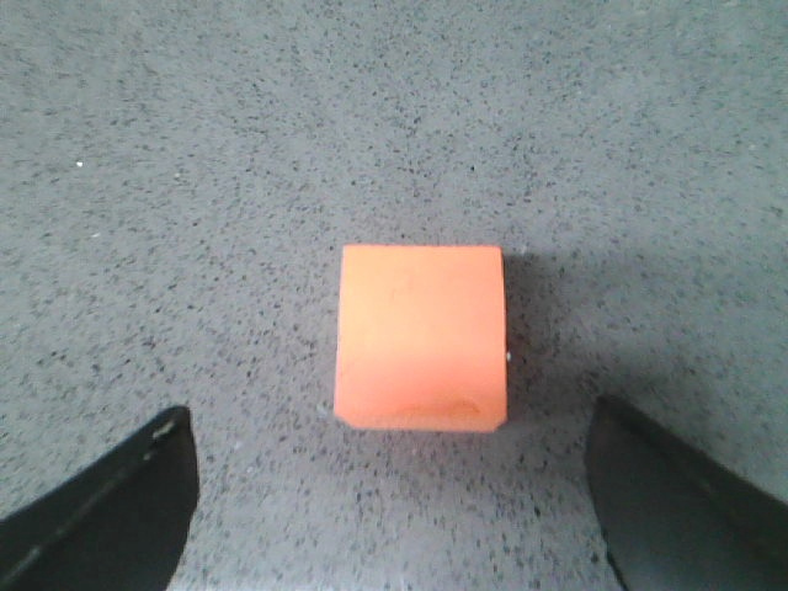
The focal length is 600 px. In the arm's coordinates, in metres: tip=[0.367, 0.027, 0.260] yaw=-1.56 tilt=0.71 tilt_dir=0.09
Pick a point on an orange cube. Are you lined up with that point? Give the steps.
Orange cube: pixel (422, 308)
Spot straight below the gripper: (429, 477)
Error right in the picture: about 0.002 m
Error up in the picture: about 0.056 m
Picture right, in the arm's axes = (cos(yaw), sin(yaw)) = (cos(-1.56), sin(-1.56)) = (0.011, -1.000)
Picture up, in the arm's axes = (-sin(yaw), cos(yaw)) = (1.000, 0.011)
Move = error right * picture right + error up * picture up = 0.002 * (0.011, -1.000) + 0.056 * (1.000, 0.011) = (0.056, -0.001) m
Target = tip + move = (0.367, 0.027) + (0.056, -0.001) = (0.423, 0.026) m
Length of the move = sqrt(0.056^2 + (-0.001)^2) = 0.056 m
Lined up (within 0.02 m)? 0.056 >= 0.02, so no
